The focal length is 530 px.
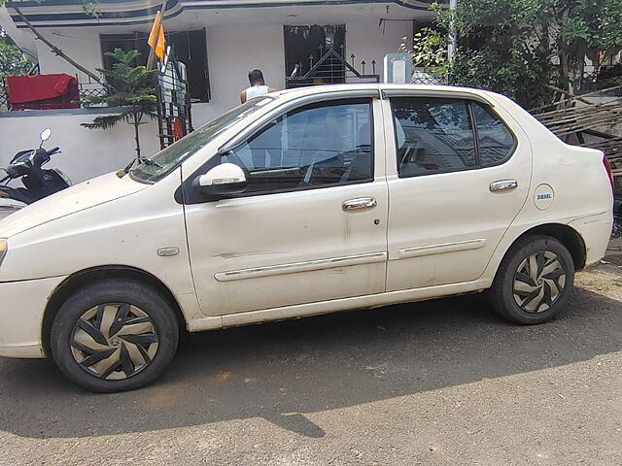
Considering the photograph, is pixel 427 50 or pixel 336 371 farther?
pixel 427 50

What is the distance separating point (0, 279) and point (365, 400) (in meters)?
2.13

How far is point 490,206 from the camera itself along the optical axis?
12.1 feet

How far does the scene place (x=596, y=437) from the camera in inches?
107

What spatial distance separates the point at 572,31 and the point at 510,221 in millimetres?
3672

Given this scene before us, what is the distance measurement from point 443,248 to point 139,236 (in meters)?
1.96

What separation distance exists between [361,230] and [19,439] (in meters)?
2.22

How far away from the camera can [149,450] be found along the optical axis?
265 centimetres

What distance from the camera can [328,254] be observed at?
3350 millimetres

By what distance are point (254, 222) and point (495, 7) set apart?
4861 millimetres

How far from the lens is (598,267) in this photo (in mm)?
5480

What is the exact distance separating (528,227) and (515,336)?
0.80 m

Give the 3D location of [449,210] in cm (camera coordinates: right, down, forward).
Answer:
(93, -15, 358)

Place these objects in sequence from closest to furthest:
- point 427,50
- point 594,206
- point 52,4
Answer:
point 594,206
point 427,50
point 52,4

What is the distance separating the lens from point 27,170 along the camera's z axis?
6.42 meters

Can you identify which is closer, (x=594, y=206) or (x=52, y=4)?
(x=594, y=206)

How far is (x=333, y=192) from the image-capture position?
334cm

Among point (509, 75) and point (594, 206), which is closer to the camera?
point (594, 206)

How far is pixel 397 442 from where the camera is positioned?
2.70m

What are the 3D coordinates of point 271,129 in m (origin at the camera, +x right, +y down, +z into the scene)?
(-0.25, -0.65, 3.35)

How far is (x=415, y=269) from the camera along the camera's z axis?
3586 mm

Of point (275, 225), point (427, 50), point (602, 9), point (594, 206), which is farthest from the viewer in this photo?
point (427, 50)

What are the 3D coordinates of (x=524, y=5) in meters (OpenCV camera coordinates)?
(2.50, -2.67, 6.24)
